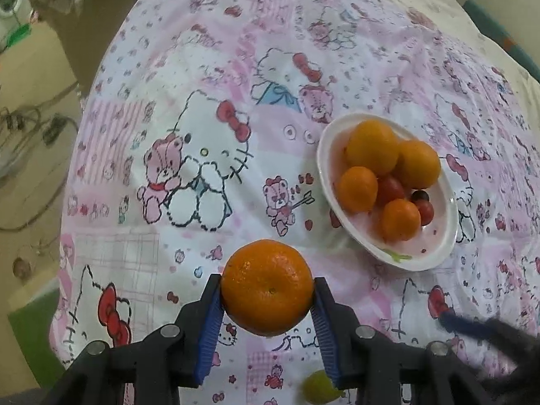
Question: Tell me the distance between the camera and the mandarin.
Answer: approximately 100 millimetres

Question: If I drew a straight line from the white plate seen at (438, 257) to the cartoon-print cloth seen at (190, 77), how long would it be?
Answer: approximately 323 millimetres

Question: With the gripper opened to 20 millimetres, will the mandarin fit between the fingers? Write 1 for yes and 0 for no.
Answer: 0

